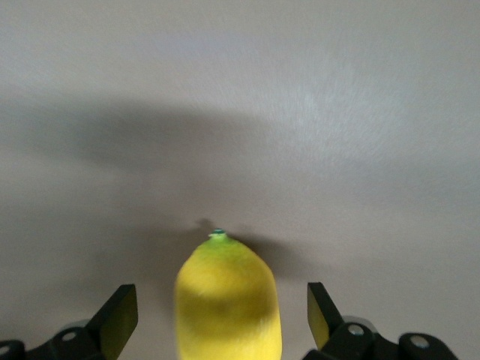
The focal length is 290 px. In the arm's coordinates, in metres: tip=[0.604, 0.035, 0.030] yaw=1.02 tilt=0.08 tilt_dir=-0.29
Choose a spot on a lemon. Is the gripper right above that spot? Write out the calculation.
Lemon: at (227, 314)
Going straight down, the gripper lands at: (222, 286)
Offset right in the picture ≈ 0.003 m
Offset up in the picture ≈ 0.002 m
Picture right, in the arm's axes = (cos(yaw), sin(yaw)) = (cos(1.02), sin(1.02)) = (0.523, 0.852)
Picture up, in the arm's axes = (-sin(yaw), cos(yaw)) = (-0.852, 0.523)
Move = offset right × picture right + offset up × picture up = 0.003 × (0.523, 0.852) + 0.002 × (-0.852, 0.523) = (0.000, 0.004) m
Target = tip + move = (0.604, 0.035) + (0.000, 0.004) = (0.604, 0.039) m
Length of the move = √(0.000² + 0.004²) = 0.004 m
Lined up (within 0.02 m)? 0.004 < 0.02, so yes
